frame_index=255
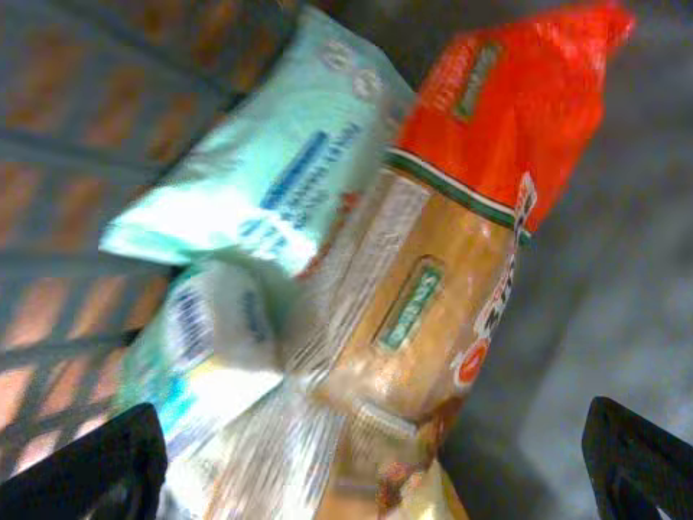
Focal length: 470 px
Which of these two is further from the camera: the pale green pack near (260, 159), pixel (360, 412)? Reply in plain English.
The pale green pack near (260, 159) is deeper.
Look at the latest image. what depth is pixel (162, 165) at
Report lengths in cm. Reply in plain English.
Its depth is about 17.2 centimetres.
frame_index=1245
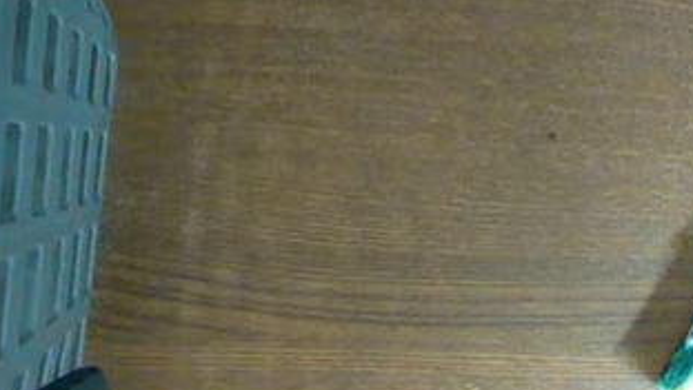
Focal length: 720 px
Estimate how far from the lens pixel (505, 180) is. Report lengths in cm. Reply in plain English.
About 34.7 centimetres.
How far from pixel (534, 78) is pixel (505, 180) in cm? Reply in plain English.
Approximately 5.3 centimetres.
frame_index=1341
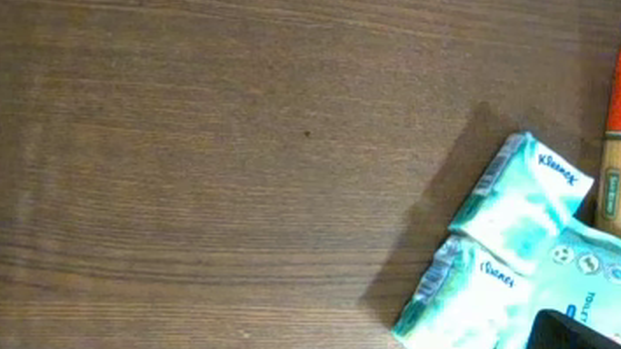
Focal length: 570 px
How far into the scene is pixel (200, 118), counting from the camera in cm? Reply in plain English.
34.2 centimetres, roughly.
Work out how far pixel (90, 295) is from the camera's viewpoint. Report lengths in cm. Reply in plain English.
Estimated at 32.7 centimetres.
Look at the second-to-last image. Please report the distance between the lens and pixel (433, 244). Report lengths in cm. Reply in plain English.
Depth: 34.9 centimetres.
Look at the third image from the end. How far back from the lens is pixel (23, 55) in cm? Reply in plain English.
Maybe 11.9 centimetres.
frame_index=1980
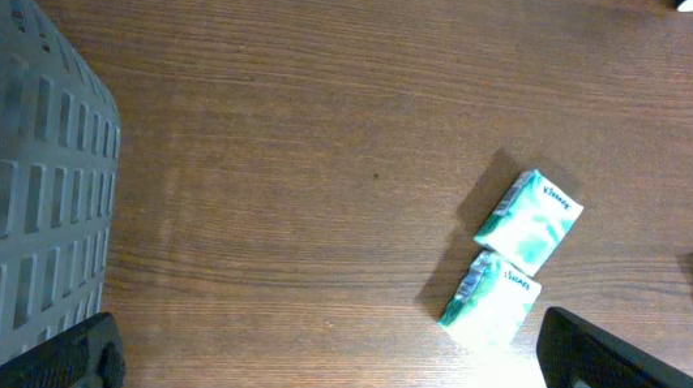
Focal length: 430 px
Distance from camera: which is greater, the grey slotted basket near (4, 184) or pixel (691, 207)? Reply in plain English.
Probably pixel (691, 207).
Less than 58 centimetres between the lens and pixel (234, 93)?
yep
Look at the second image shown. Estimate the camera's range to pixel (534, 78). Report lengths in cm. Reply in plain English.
The camera is 34.5 centimetres from pixel (534, 78).
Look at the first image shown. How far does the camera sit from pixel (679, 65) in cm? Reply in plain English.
About 17.9 centimetres from the camera.
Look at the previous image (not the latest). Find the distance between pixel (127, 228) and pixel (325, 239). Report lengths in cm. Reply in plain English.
About 12.3 centimetres apart.
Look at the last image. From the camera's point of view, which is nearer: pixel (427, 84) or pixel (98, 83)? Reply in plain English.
pixel (98, 83)
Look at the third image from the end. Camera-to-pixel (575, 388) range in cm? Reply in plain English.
It's 35.1 centimetres away.
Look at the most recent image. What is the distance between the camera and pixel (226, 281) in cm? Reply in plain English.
33.6 centimetres, roughly.
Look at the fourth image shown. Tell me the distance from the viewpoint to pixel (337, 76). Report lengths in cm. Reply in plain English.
Depth: 35.3 centimetres.
